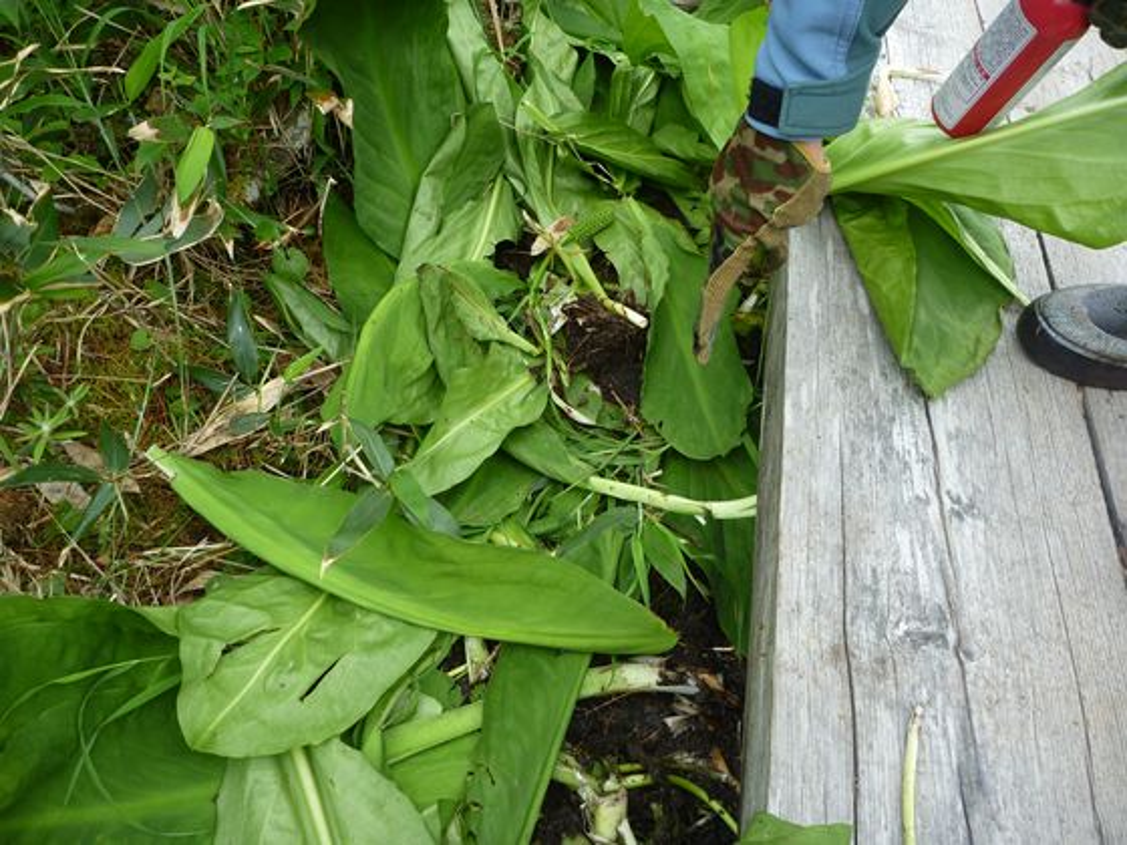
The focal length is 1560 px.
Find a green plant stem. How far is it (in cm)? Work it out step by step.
Position in the image: (473, 715)
Edge pixels: (365, 743), (695, 687)
Span in pixels = √((695 - 365)² + (743 - 687)²) = 335 px
True span ≈ 30.4 cm
Depth = focal length · true span / span in pixels = 1560 · 30.4 / 335 = 141.6 cm
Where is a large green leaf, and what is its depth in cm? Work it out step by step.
Position in the image: (419, 566)
Edge pixels: (149, 453), (669, 646)
Span in pixels = √((669 - 149)² + (646 - 453)²) = 555 px
True span ≈ 49.9 cm
Depth = focal length · true span / span in pixels = 1560 · 49.9 / 555 = 140.3 cm
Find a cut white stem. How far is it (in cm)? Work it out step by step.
Position in the image: (673, 499)
Edge pixels: (580, 485), (753, 514)
Span in pixels = √((753 - 580)² + (514 - 485)²) = 175 px
True span ≈ 17.2 cm
Depth = focal length · true span / span in pixels = 1560 · 17.2 / 175 = 153.3 cm
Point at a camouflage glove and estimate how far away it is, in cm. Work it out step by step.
Position in the image: (755, 216)
Edge pixels: (697, 359), (785, 141)
Span in pixels = √((785 - 697)² + (359 - 141)²) = 235 px
True span ≈ 21.5 cm
Depth = focal length · true span / span in pixels = 1560 · 21.5 / 235 = 142.7 cm
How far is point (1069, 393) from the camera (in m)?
1.44
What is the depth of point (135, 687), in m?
1.36
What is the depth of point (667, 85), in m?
1.81
